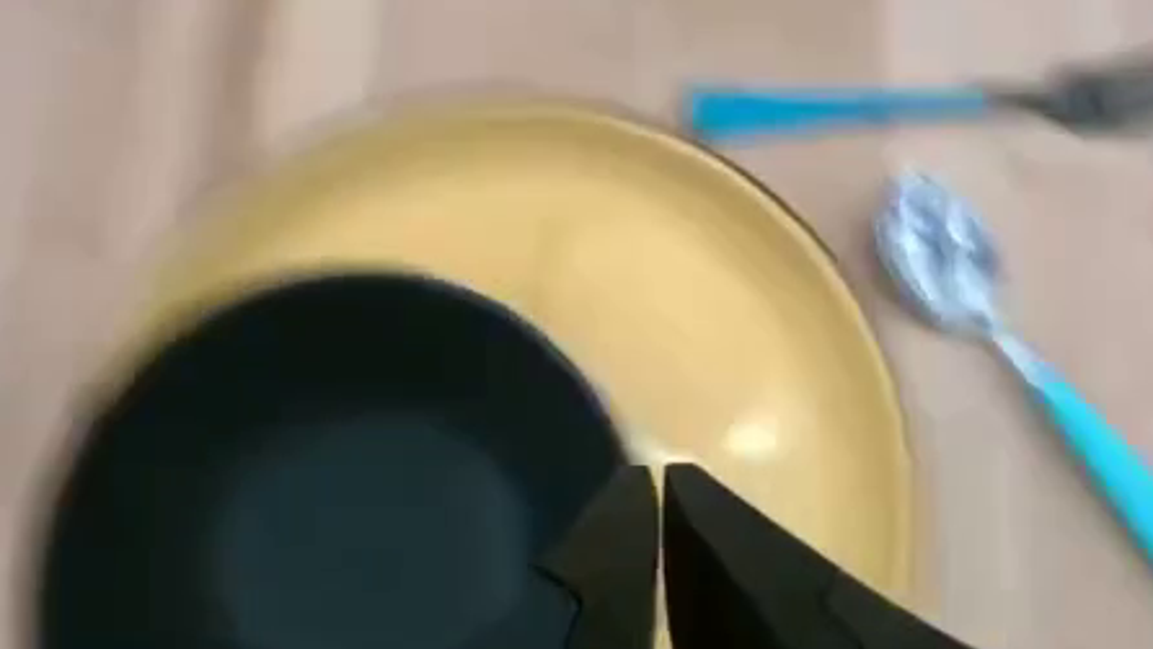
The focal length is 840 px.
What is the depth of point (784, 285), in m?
0.287
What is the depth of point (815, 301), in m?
0.283
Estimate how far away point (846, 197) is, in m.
0.306
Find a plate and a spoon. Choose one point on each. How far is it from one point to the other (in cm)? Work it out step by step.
Plate: pixel (536, 200), depth: about 29.4 cm
Spoon: pixel (934, 244), depth: about 29.1 cm
Difference in the image plane: about 14.0 cm
Depth difference = 29.4 - 29.1 = 0.3 cm
Straight-line distance = sqrt(difference in the image plane^2 + depth difference^2) = sqrt(14.0^2 + 0.3^2) = 14.0 cm
